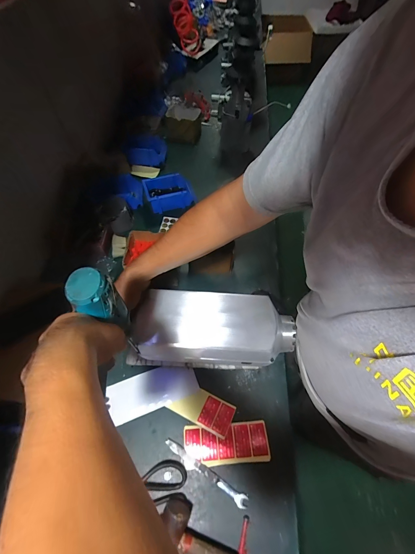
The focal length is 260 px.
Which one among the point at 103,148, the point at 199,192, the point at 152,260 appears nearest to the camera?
the point at 152,260

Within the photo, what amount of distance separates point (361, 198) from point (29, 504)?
0.932 ft

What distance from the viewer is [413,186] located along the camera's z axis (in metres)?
0.168

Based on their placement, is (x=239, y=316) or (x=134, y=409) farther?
(x=134, y=409)

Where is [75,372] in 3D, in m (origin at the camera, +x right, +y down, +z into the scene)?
(-0.094, 0.069, 0.186)

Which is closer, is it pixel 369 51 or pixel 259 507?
pixel 369 51

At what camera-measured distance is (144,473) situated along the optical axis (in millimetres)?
551

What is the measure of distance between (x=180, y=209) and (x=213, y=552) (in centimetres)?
93.0

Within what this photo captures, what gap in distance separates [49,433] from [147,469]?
528mm

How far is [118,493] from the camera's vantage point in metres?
0.127

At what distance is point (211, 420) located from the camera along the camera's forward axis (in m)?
0.597

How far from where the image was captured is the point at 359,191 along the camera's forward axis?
21.0 cm

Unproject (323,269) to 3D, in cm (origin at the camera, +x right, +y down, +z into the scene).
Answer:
(12.2, -0.8, 26.4)

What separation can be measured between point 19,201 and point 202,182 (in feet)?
2.816

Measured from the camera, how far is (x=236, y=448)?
56.6 centimetres

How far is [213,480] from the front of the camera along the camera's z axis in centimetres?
54.1

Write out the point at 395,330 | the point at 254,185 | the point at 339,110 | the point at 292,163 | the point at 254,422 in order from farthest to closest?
the point at 254,422 → the point at 254,185 → the point at 292,163 → the point at 339,110 → the point at 395,330

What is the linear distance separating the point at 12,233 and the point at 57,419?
29.98 inches

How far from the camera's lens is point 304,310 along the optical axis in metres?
0.379

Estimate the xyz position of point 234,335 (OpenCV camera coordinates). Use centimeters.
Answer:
(5.6, 12.1, 52.0)

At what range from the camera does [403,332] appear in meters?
0.176

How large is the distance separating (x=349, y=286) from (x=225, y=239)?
24.3cm
